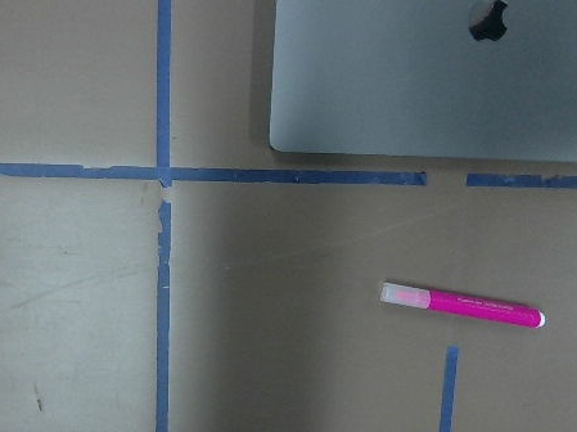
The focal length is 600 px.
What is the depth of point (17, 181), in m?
0.47
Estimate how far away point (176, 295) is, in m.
0.49
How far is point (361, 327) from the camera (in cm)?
49.5
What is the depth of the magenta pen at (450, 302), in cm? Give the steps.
Physical span ≈ 13.6 cm
Endpoints: (382, 291), (546, 319)
Apparent span = sqrt((546 - 382)^2 + (319 - 291)^2) = 166 px
Distance from the camera = focal length * physical span / apparent span = 600 * 13.6 / 166 = 49.2 cm
